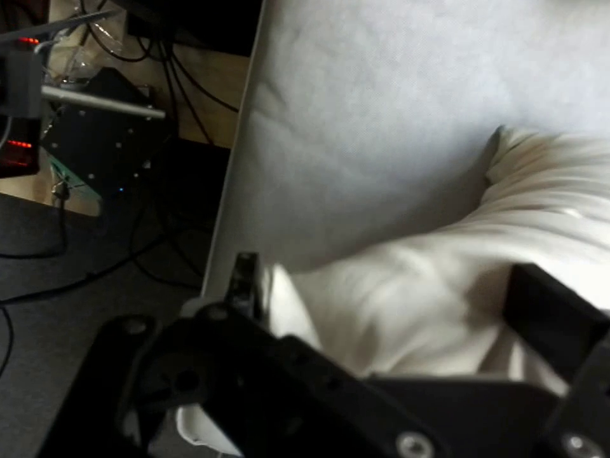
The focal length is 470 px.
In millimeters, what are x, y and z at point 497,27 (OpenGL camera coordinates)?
(157, 165, -388)

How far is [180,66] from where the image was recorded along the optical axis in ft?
2.355

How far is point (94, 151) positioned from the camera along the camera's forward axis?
0.674 m

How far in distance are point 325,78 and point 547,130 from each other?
0.191 meters

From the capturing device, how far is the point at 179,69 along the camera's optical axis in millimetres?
718

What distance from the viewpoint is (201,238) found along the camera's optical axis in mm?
913

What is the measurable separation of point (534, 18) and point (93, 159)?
579 mm

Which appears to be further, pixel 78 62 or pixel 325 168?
pixel 78 62

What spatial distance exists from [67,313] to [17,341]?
13.5cm

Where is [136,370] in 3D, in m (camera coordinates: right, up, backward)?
(-0.034, -0.029, -0.093)

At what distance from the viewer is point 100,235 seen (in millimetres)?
930

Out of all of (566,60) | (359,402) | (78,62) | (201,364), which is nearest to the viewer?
(359,402)

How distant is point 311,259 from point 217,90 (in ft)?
1.341

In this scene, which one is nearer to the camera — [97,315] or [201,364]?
[201,364]

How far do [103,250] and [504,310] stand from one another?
91.0cm

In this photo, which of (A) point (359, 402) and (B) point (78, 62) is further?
(B) point (78, 62)

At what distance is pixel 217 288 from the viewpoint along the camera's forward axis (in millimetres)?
469

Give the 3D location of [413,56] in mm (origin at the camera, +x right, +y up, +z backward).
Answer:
(91, 144, -395)

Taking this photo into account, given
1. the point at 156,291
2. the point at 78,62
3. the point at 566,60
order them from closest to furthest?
the point at 566,60, the point at 78,62, the point at 156,291

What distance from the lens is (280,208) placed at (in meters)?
0.425

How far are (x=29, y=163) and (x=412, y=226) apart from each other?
2.071 ft

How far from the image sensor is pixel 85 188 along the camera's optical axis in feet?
2.403

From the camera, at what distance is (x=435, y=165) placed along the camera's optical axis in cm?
40.8
